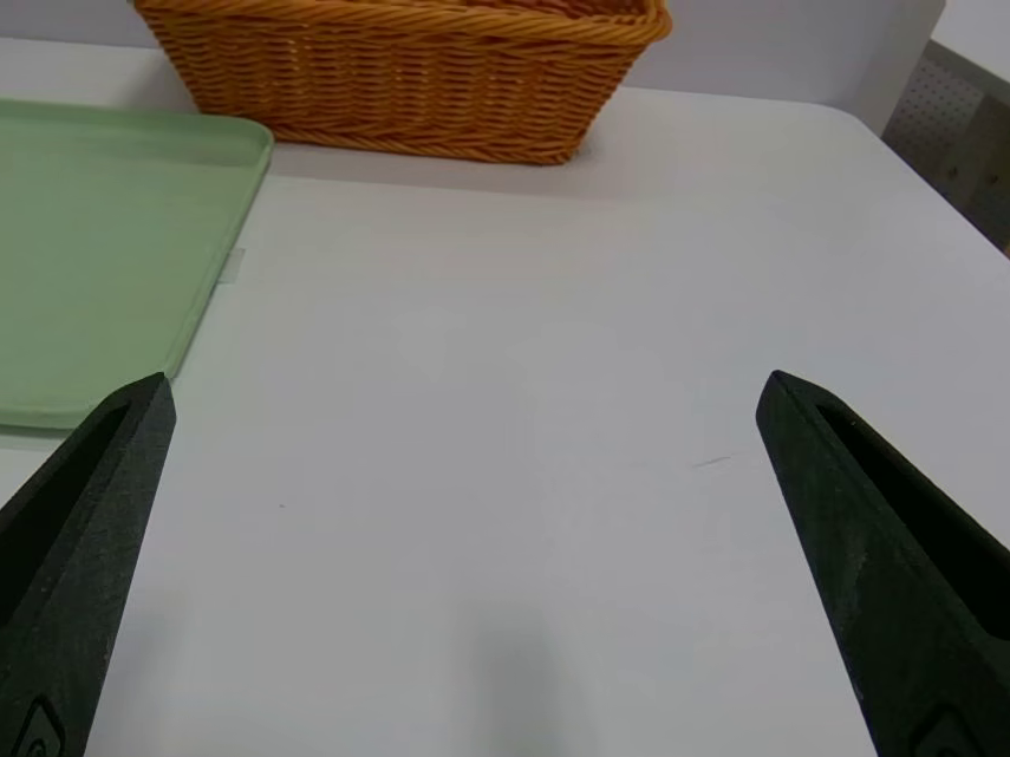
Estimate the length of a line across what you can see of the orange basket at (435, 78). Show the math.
True size: about 24.2 cm
Edges: (184, 82), (619, 82)
Apparent size = 619 - 184 = 435 px
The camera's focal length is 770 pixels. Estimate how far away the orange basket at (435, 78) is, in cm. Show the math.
Depth = focal length * true size / apparent size = 770 * 24.2 / 435 = 42.8 cm
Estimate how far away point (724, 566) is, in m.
0.238
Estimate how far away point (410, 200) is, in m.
0.408
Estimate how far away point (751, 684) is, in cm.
20.7
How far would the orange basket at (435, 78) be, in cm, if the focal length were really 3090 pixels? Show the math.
Depth = focal length * true size / apparent size = 3090 * 24.2 / 435 = 171.9 cm
